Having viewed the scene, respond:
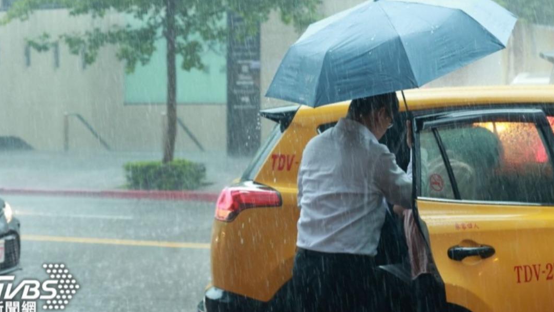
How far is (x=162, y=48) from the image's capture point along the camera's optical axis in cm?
4027

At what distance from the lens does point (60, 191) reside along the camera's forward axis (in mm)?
28744

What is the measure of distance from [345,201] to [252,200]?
158 cm

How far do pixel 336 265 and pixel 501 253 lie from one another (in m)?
0.87

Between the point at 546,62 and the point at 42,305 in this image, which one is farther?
the point at 546,62

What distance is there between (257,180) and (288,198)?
39cm

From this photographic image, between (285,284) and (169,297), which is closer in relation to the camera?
(285,284)

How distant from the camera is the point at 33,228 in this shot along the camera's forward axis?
19.9 m

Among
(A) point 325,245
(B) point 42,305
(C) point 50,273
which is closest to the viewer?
(A) point 325,245

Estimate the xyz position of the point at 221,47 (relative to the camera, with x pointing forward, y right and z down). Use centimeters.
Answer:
(3620, -134, -259)

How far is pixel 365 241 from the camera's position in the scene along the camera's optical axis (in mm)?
5761

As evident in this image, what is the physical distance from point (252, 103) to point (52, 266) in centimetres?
2360

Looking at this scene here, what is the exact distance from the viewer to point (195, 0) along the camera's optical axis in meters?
28.4

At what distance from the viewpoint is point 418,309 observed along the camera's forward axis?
6487mm

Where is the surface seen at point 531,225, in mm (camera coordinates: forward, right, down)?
(6300, 1063, 290)

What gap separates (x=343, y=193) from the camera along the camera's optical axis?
5802 mm

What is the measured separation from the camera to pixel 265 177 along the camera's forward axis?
24.5 feet

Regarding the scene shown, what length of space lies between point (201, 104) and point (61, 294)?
26.9 metres

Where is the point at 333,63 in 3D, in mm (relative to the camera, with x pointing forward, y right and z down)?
(5869, 219, -358)

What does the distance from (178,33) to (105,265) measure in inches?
556

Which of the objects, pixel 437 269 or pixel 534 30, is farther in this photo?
pixel 534 30

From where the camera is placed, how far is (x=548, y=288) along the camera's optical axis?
20.3 feet

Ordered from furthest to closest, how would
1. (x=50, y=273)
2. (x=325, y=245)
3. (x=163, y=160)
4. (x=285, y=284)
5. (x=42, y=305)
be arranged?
(x=163, y=160), (x=50, y=273), (x=42, y=305), (x=285, y=284), (x=325, y=245)
